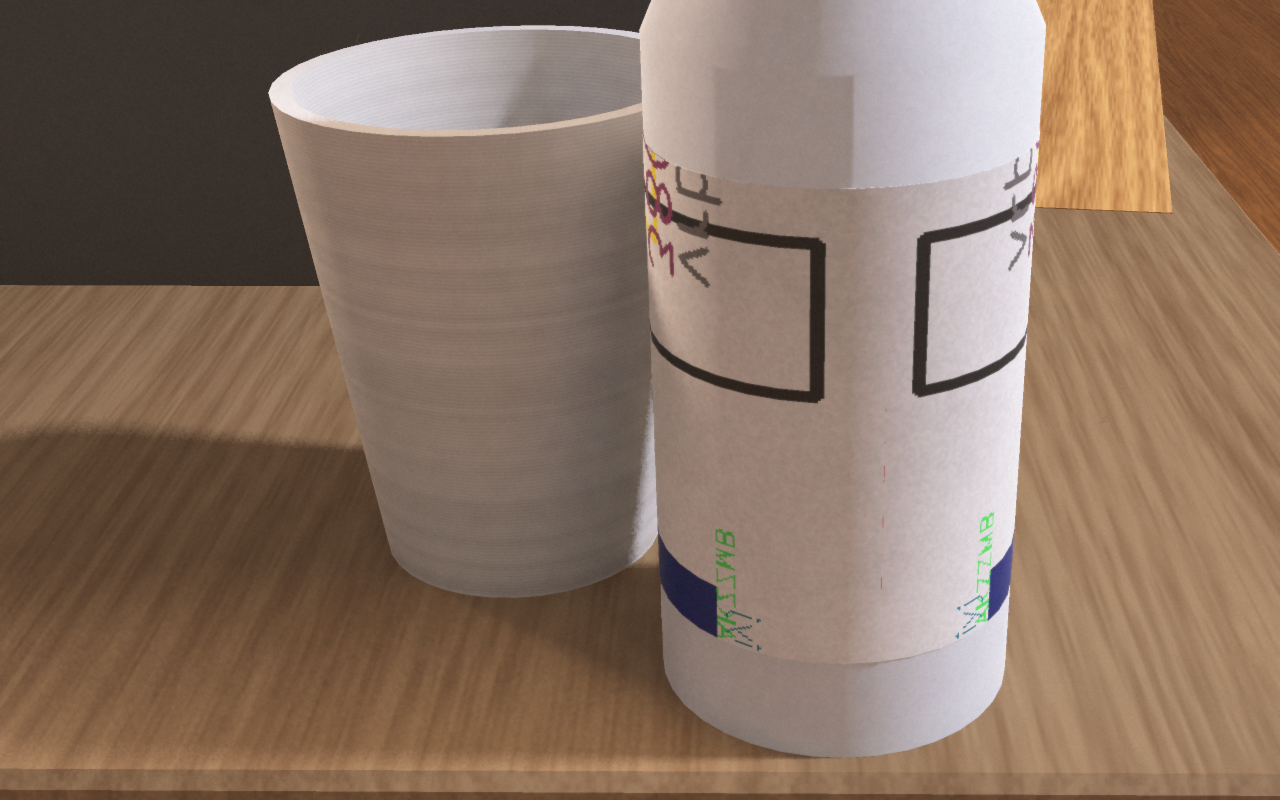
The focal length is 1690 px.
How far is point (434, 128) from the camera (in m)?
0.282
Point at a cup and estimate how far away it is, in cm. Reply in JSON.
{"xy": [487, 293], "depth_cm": 23.6}
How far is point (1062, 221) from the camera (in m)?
0.414
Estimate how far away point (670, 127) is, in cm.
20.1
